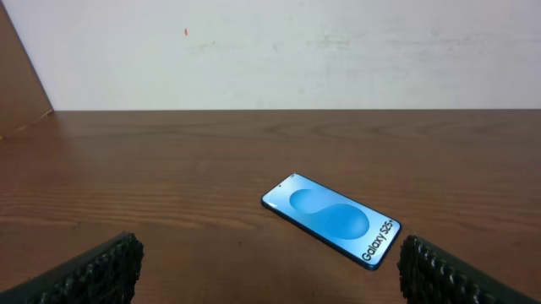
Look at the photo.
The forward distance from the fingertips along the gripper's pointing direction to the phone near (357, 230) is 164 mm.
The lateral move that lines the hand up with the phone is 95 mm right.
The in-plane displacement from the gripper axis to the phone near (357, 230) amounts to 95 mm right and 140 mm down.
